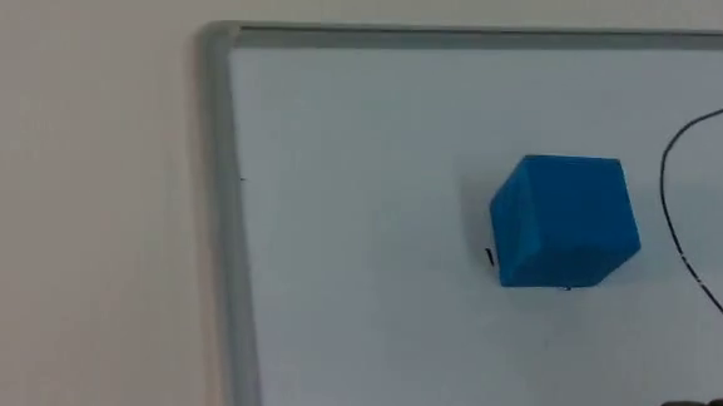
For a two-finger grasp, how wide is the blue cube? (in cm)
Answer: Roughly 7.2 cm
Estimate the distance between the camera and the blue cube. (in cm)
Answer: Roughly 34.9 cm
